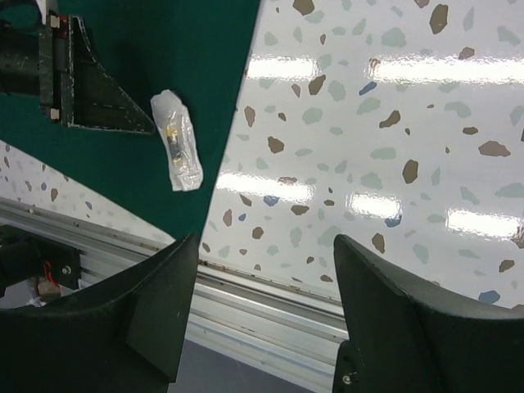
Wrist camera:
**Question:** whats the distance gripper tips -> the green cloth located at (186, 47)
**Answer:** From the end effector fingertips to the green cloth it is 27.6 cm.

